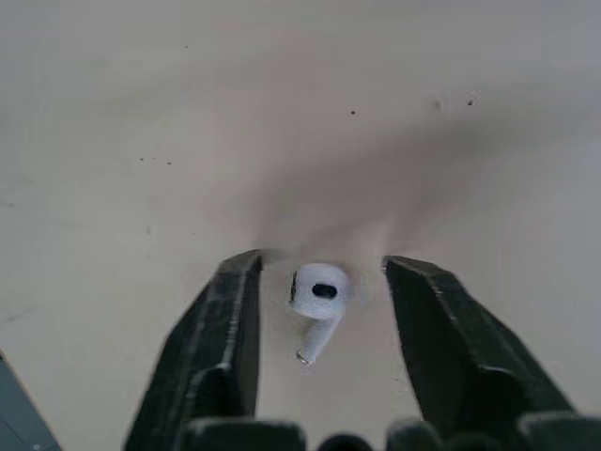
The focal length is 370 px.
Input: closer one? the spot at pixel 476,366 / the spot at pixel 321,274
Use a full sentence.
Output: Of the spot at pixel 476,366 and the spot at pixel 321,274, the one in front from the camera's view is the spot at pixel 476,366.
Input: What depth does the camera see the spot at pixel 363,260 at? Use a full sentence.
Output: The z-distance from the camera to the spot at pixel 363,260 is 11.0 cm.
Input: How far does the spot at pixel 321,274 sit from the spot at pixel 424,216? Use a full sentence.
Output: Between the spot at pixel 424,216 and the spot at pixel 321,274, the distance is 3.4 cm.
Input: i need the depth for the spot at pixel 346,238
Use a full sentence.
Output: Along the camera's viewing axis, the spot at pixel 346,238 is 10.8 cm out.
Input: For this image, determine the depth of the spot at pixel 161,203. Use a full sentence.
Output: The distance between the lens and the spot at pixel 161,203 is 10.7 cm.
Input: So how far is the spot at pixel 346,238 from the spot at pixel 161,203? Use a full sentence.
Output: In the real scene, the spot at pixel 346,238 and the spot at pixel 161,203 are separated by 5.6 cm, point to point.
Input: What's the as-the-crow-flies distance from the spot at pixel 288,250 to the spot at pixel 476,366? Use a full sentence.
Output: The distance from the spot at pixel 288,250 to the spot at pixel 476,366 is 6.1 cm.
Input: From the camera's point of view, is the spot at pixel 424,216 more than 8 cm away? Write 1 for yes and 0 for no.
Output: 1
